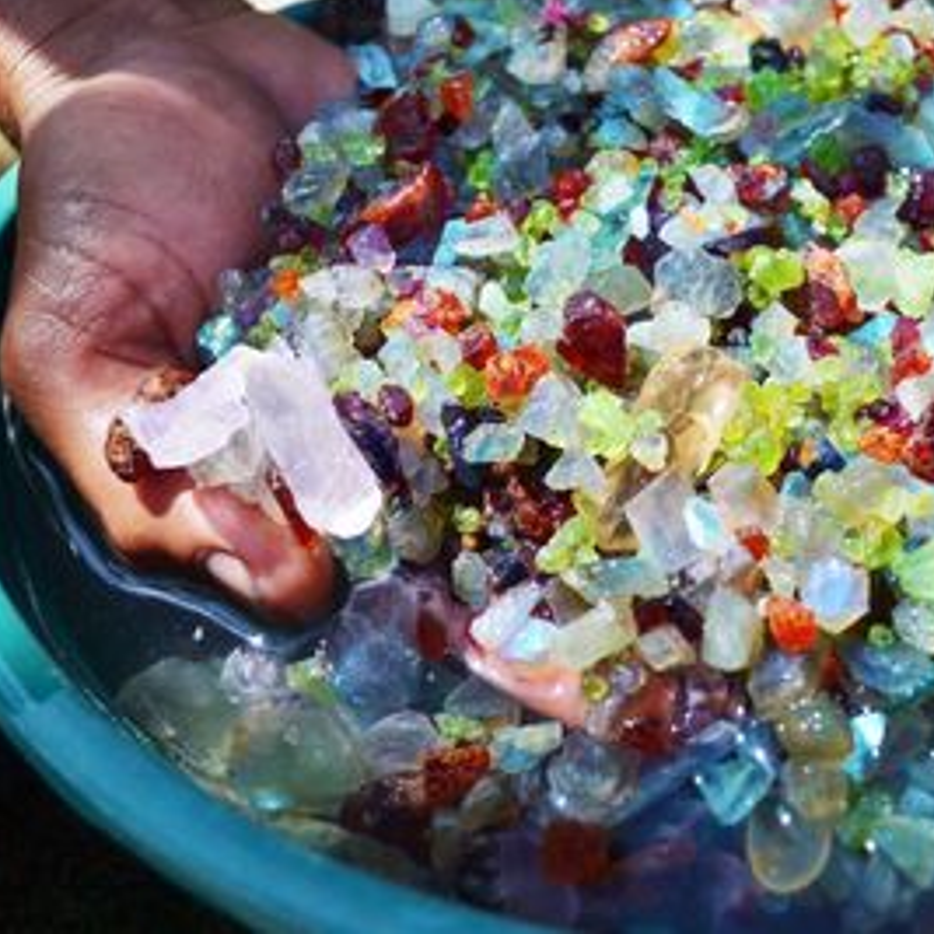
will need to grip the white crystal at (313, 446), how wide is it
1.9 cm
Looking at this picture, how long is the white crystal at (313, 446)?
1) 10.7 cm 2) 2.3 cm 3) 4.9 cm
3) 4.9 cm
